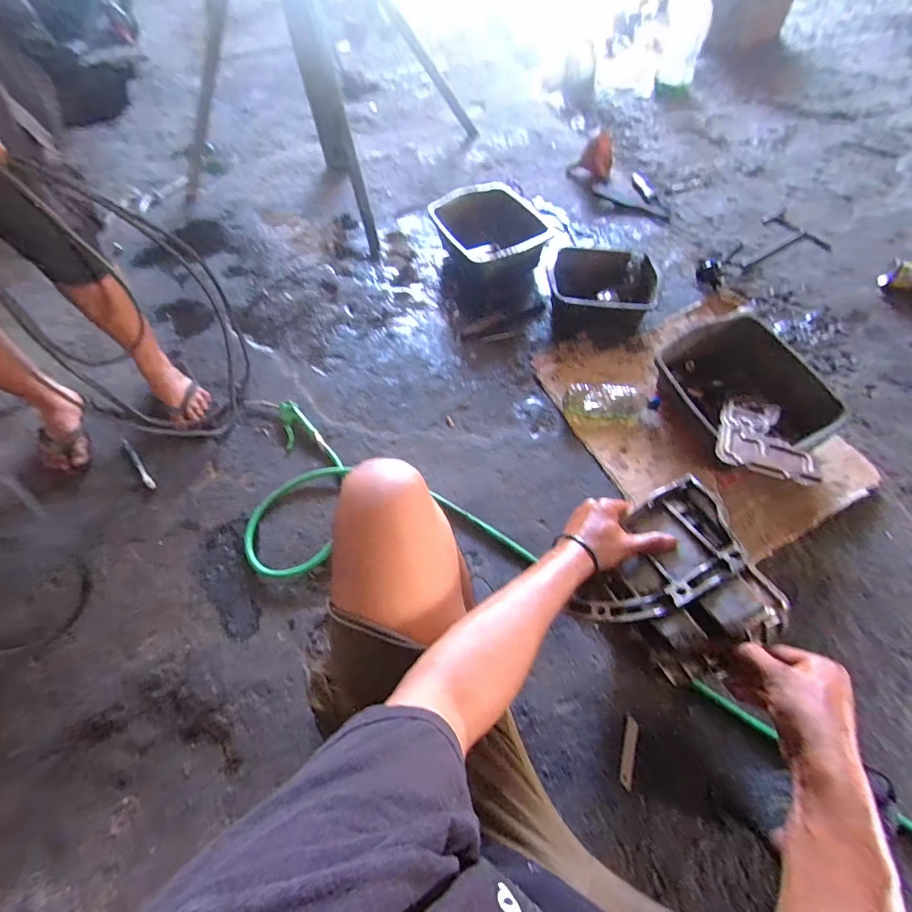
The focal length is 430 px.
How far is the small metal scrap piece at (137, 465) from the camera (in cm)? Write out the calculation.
Edges: (121, 439), (153, 491)
Physical size: about 14.4 cm
Apparent size = sqrt((153 - 121)^2 + (491 - 439)^2) = 61 px
Depth = focal length * physical size / apparent size = 430 * 14.4 / 61 = 101.5 cm
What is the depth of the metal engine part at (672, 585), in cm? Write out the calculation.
Edges: (624, 523), (781, 636)
Physical size: about 23.1 cm
Apparent size = sqrt((781 - 624)^2 + (636 - 523)^2) = 193 px
Depth = focal length * physical size / apparent size = 430 * 23.1 / 193 = 51.5 cm
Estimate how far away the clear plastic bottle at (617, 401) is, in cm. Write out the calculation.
Edges: (561, 403), (660, 403)
Physical size: about 23.6 cm
Apparent size = 660 - 561 = 99 px
Depth = focal length * physical size / apparent size = 430 * 23.6 / 99 = 102.5 cm
